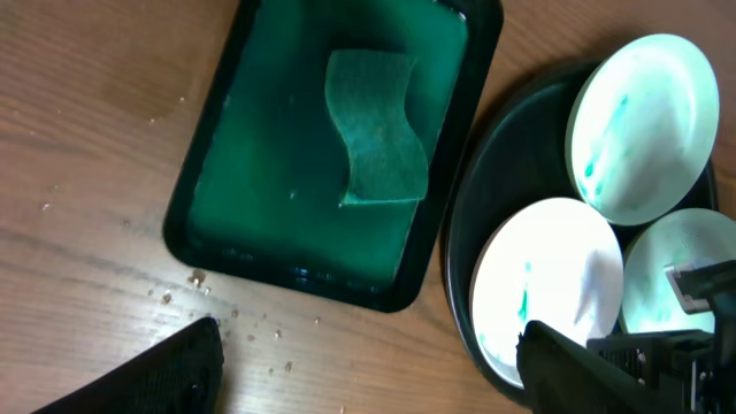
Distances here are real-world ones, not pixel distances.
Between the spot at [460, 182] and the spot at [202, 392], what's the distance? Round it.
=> 11 inches
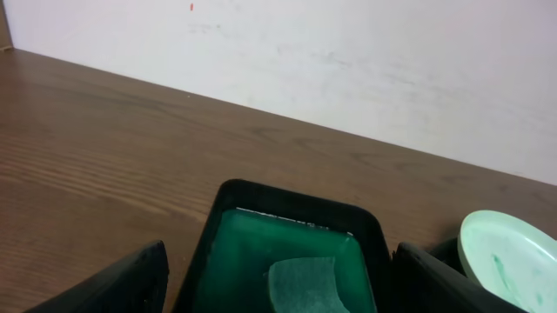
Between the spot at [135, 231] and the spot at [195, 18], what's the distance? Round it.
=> 17 inches
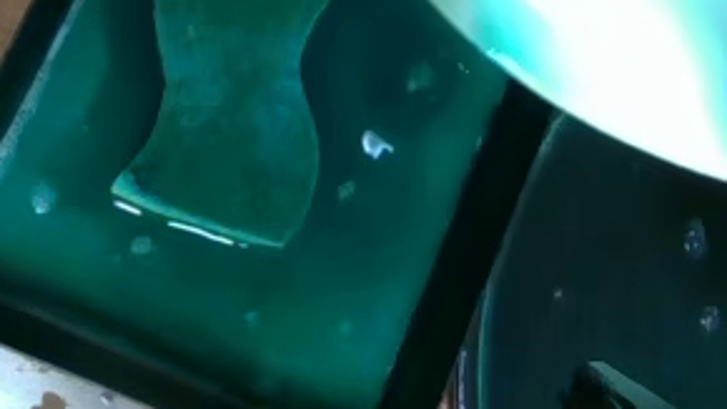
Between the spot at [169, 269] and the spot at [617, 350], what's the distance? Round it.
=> 7 inches
